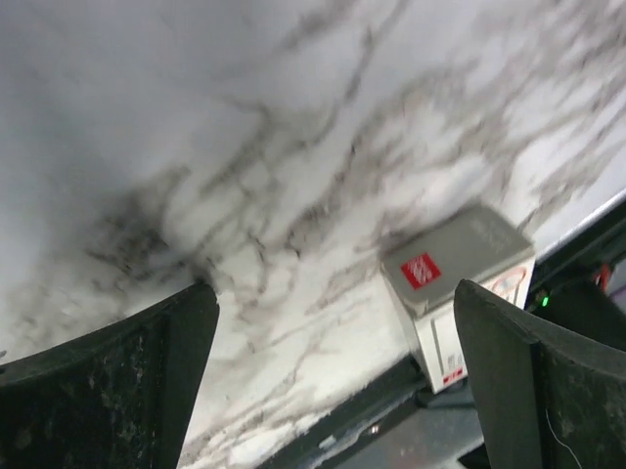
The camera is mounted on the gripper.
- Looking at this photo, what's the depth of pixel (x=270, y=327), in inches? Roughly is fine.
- 7 inches
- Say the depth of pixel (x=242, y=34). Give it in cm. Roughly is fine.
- 9 centimetres
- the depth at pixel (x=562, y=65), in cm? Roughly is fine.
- 14 centimetres
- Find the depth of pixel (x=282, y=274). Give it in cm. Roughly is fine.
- 16 centimetres
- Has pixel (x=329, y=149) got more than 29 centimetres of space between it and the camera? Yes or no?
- no
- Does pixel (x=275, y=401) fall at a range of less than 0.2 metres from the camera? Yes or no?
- no
